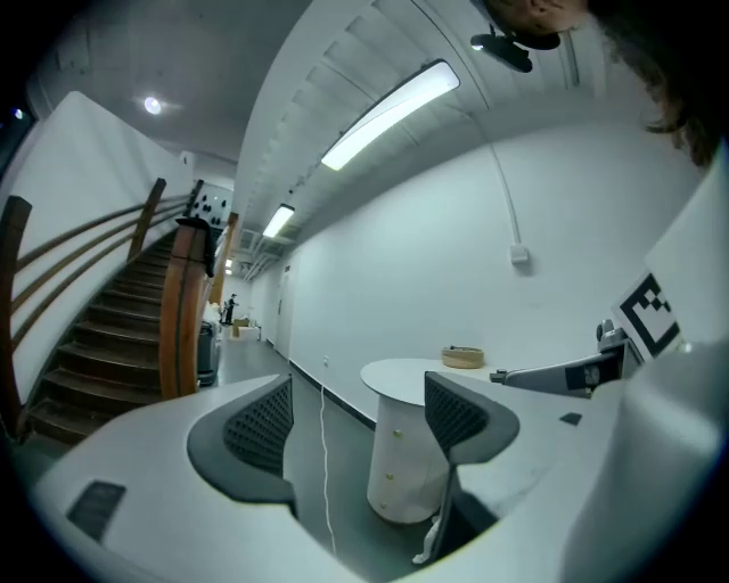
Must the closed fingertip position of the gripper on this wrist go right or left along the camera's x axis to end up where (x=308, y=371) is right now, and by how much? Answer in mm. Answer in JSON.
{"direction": "left", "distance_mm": 801}

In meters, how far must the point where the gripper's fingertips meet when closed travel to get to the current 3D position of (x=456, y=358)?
0.85

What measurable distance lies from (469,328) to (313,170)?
90.31 inches

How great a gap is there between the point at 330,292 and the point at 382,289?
827 mm

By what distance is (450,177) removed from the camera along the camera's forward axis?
1073mm

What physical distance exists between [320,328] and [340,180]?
1.93 m

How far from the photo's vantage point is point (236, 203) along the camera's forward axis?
2.04 m

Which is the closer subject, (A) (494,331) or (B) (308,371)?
(A) (494,331)

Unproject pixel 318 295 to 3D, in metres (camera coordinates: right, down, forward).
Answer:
(-0.622, 0.048, 2.304)

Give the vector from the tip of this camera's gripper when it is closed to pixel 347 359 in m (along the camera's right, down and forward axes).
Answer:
(-0.167, 0.617, 1.533)

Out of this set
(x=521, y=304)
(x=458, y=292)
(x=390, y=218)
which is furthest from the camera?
(x=390, y=218)

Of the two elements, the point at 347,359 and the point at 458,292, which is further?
the point at 347,359

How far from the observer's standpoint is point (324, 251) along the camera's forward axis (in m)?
2.38

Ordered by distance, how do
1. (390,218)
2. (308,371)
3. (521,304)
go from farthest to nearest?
1. (308,371)
2. (390,218)
3. (521,304)

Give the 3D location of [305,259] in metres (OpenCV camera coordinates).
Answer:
(-0.999, -0.568, 2.851)

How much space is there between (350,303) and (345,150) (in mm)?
1391

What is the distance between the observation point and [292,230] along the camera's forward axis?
3.50m

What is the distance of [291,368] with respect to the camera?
2.64 m

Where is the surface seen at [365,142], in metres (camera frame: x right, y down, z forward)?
(0.008, -1.151, 1.083)

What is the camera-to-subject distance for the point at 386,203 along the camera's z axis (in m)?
1.55

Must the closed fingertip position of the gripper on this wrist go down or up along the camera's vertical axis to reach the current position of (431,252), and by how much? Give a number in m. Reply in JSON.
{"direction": "up", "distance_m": 0.332}

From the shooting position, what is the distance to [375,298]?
148.9 centimetres

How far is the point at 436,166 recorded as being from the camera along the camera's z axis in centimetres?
116.8

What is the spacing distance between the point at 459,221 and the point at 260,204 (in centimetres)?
303.5

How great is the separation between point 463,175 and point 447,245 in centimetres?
55.0

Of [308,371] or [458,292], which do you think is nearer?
[458,292]

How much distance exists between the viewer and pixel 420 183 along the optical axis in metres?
1.27
